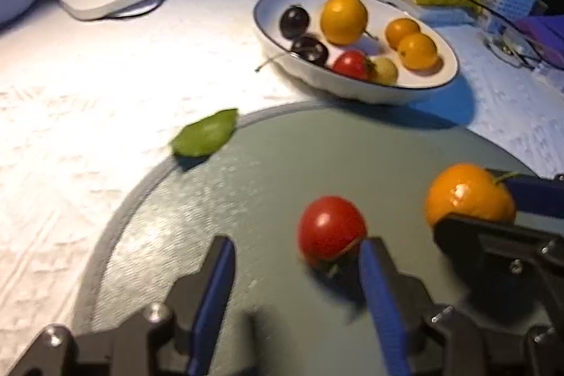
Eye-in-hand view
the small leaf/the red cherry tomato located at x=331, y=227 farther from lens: The small leaf
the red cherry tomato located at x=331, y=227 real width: 0.028 m
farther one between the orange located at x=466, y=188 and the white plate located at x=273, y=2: The white plate
